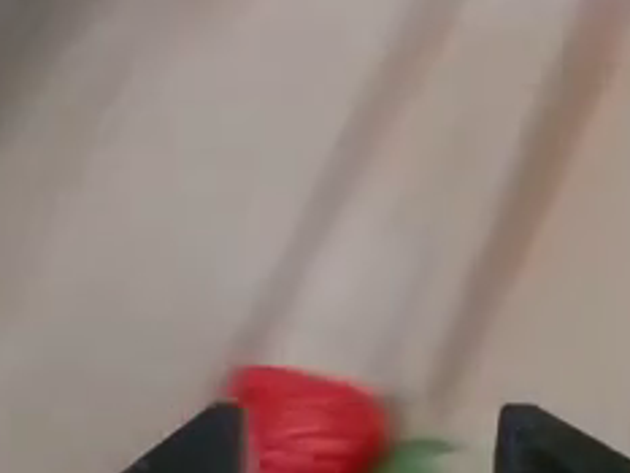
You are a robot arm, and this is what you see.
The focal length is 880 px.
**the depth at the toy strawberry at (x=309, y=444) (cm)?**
17.5

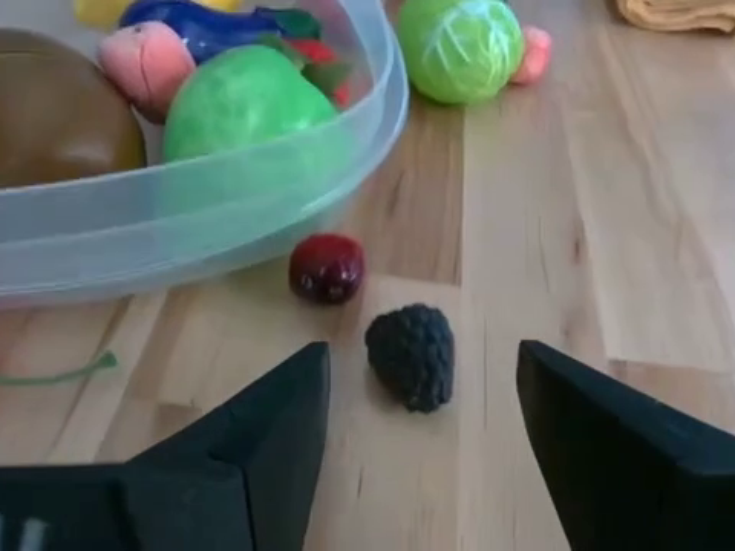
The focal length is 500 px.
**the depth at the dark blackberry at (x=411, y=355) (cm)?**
12.4

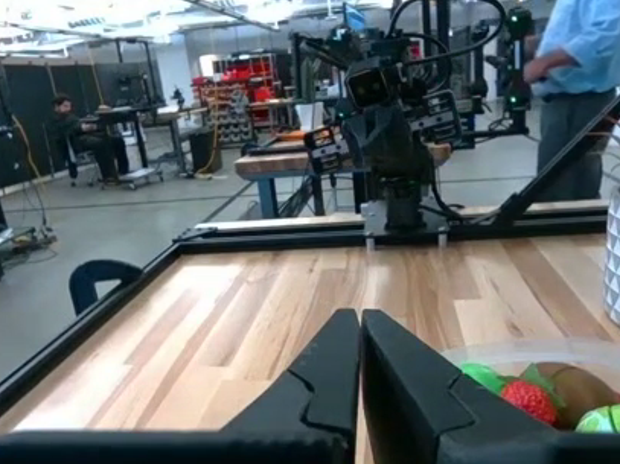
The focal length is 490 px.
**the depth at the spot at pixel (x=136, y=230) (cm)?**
406.9

